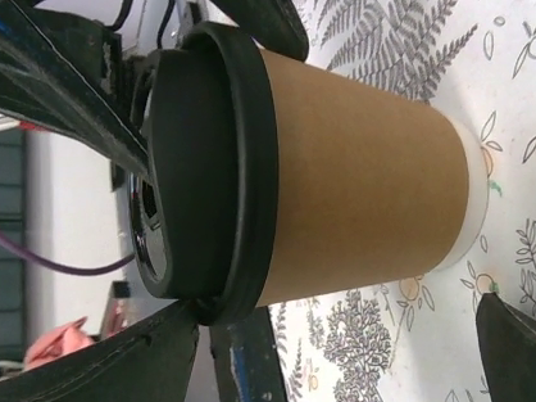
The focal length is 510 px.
Question: What's the actual width across the takeout coffee cup?
Answer: 7.3 centimeters

Question: How far back from the lens is the takeout coffee cup?
Answer: 12.5 centimeters

Question: Tell me the distance from the camera to the lid at (x=204, y=220).
Answer: 12.0 centimeters

